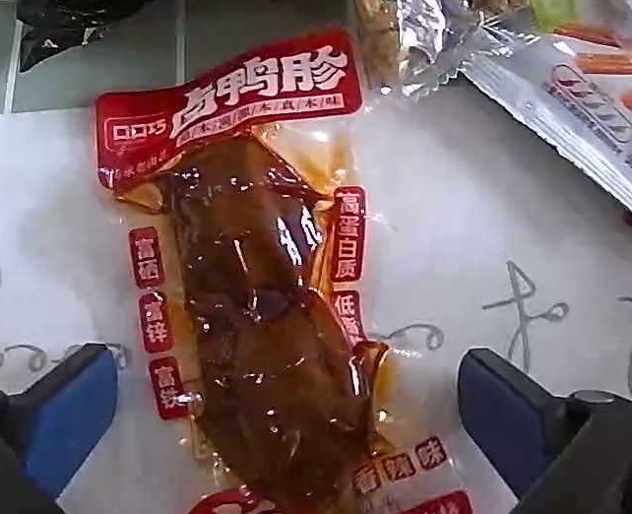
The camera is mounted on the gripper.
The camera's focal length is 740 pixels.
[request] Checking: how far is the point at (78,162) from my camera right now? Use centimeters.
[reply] About 17.7 centimeters
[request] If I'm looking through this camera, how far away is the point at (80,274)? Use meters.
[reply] About 0.168 meters
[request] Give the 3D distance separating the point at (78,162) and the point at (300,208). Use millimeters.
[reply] About 61 millimeters
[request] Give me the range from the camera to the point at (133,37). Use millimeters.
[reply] About 189 millimeters
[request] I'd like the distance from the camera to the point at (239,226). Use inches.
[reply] About 6.1 inches
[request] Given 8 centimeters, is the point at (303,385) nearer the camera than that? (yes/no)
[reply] No
